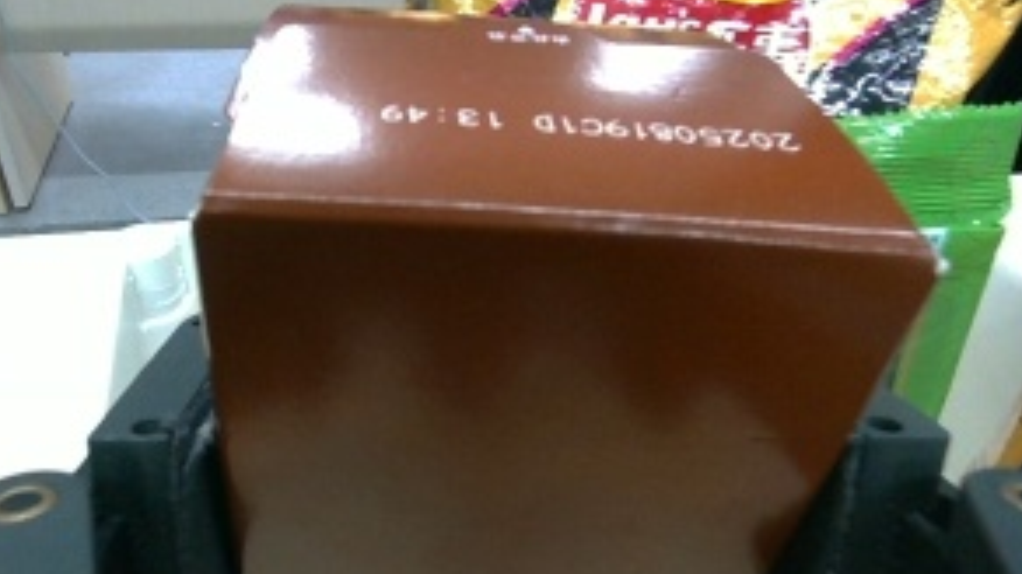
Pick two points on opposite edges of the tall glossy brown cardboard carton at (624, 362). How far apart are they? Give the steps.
True size ~ 5.4 cm
Endpoints: (211, 362), (887, 362)
Size in pixels = 887 - 211 = 676 px
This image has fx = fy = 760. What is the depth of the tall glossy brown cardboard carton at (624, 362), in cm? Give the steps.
Depth = focal length * true size / size in pixels = 760 * 5.4 / 676 = 6.1 cm
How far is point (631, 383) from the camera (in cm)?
6.2
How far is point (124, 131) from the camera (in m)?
1.866
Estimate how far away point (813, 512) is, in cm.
7.3
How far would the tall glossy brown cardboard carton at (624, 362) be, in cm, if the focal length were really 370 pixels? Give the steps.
Depth = focal length * true size / size in pixels = 370 * 5.4 / 676 = 3.0 cm
